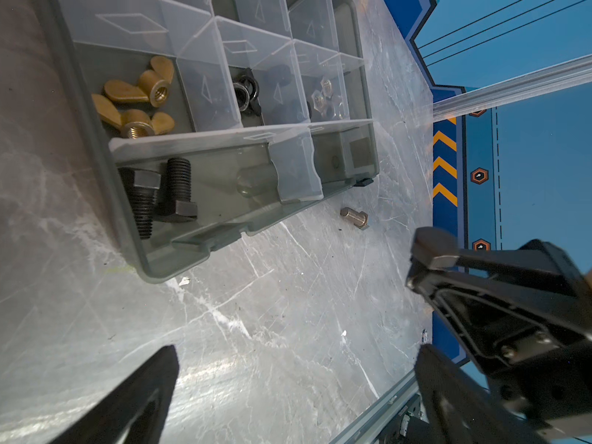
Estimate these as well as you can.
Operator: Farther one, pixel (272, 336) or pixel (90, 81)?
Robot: Pixel (272, 336)
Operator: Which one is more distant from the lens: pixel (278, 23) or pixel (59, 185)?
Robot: Pixel (278, 23)
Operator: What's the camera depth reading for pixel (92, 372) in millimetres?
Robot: 150 millimetres
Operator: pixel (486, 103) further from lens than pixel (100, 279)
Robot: Yes
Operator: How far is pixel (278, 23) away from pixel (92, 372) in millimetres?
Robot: 263 millimetres
